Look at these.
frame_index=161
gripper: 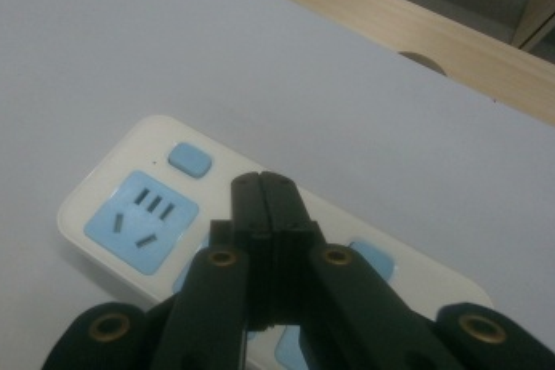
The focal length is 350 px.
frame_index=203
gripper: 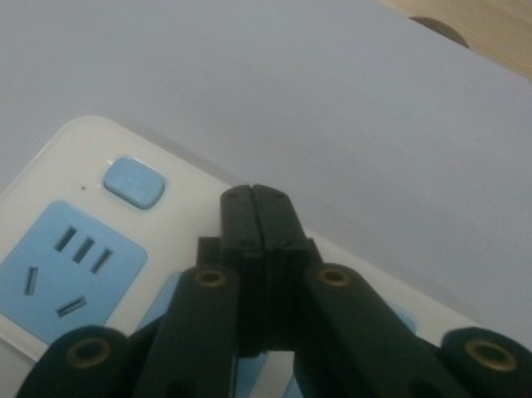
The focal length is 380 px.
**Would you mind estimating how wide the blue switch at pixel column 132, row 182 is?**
0.013 m

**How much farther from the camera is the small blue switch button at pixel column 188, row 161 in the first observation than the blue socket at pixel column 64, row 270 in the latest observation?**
0.045 m

